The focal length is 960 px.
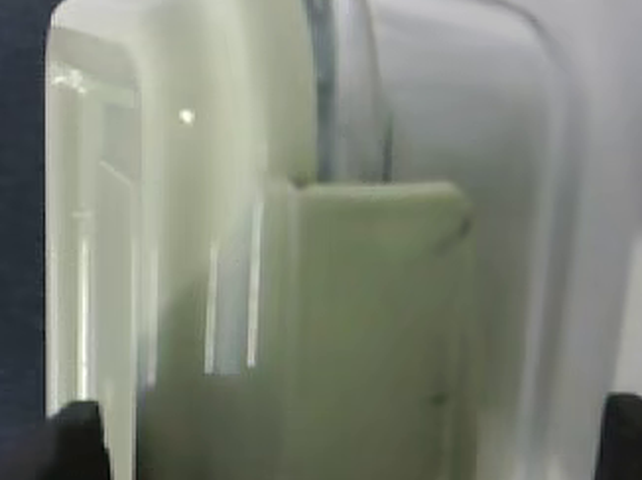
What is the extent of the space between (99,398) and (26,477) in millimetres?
59

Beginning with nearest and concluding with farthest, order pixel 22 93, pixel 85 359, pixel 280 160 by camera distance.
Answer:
pixel 280 160
pixel 85 359
pixel 22 93

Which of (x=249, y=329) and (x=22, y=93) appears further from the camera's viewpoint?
(x=22, y=93)

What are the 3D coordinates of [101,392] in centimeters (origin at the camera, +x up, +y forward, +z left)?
(-2.4, 15.3, 3.4)

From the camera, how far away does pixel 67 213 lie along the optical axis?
16.3cm

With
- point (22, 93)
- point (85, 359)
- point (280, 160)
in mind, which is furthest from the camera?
point (22, 93)

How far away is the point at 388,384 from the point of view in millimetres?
106

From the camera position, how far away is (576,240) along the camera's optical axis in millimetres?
136

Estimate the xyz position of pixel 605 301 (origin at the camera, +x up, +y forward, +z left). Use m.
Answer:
(-0.008, 0.131, -0.039)

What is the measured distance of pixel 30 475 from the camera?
0.316ft

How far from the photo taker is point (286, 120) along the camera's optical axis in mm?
98

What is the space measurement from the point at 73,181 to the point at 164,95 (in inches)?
2.25

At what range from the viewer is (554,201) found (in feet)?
0.46

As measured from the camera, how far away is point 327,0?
10.1 centimetres

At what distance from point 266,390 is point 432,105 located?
0.08 meters

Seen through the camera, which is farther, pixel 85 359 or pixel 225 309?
pixel 85 359

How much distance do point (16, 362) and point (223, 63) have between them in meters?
0.29

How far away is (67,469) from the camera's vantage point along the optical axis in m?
0.10

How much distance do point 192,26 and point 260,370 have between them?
0.04 m

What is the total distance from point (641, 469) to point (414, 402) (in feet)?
0.08

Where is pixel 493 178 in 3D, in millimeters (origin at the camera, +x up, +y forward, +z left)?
(10, 154, -28)

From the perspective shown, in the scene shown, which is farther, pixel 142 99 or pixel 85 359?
pixel 85 359

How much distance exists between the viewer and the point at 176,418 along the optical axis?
112 mm
